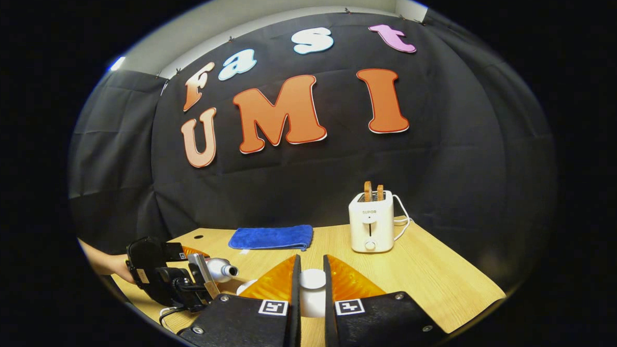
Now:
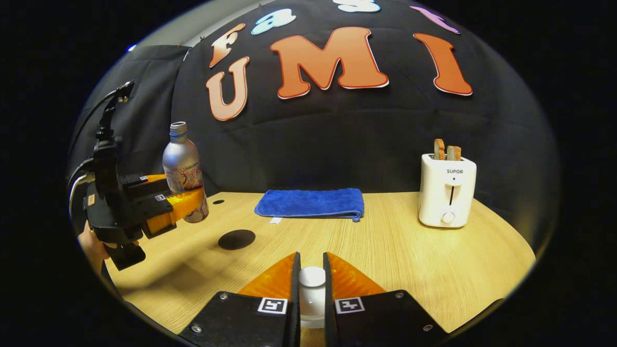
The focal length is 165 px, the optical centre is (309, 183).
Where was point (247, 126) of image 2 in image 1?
[217, 175]
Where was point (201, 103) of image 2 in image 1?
[177, 145]
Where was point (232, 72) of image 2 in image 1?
[202, 122]
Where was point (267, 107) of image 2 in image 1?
[232, 158]
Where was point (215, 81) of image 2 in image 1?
[189, 127]
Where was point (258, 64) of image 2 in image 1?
[223, 115]
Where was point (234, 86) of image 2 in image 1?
[205, 136]
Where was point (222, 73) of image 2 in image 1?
[194, 120]
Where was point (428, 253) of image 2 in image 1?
hidden
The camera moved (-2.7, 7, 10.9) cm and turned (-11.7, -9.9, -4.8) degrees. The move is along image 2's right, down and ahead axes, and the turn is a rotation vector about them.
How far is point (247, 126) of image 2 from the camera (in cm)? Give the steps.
In image 1: (217, 175)
Lens distortion: too large to triangulate
Depth by eye ~ 65.2 cm
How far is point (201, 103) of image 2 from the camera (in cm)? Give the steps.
In image 1: (177, 145)
Lens distortion: too large to triangulate
Depth by eye ~ 69.3 cm
